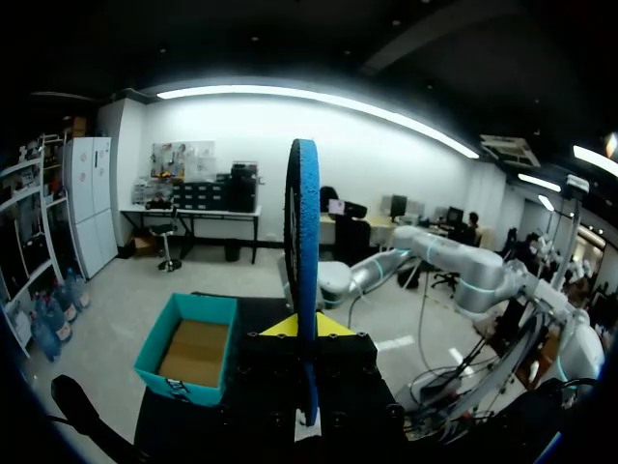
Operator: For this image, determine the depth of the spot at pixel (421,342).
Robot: I'd say 167.7 centimeters.
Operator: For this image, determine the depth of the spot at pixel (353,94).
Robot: I'd say 231.9 centimeters.
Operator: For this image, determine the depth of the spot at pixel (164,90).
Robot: I'd say 174.2 centimeters.
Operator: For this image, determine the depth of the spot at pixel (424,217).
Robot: I'd say 370.9 centimeters.
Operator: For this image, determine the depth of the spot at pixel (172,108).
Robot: I'd say 233.7 centimeters.
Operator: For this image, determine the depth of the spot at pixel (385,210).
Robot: I'd say 345.2 centimeters.
